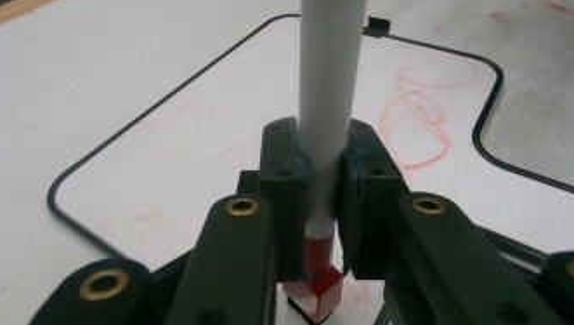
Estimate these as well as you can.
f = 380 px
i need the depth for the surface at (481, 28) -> About 10.1 inches.
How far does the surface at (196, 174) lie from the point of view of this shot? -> It's 6.9 inches away.
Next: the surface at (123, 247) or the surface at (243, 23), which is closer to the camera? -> The surface at (123, 247), it seems.
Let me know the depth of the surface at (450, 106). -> About 7.7 inches from the camera.
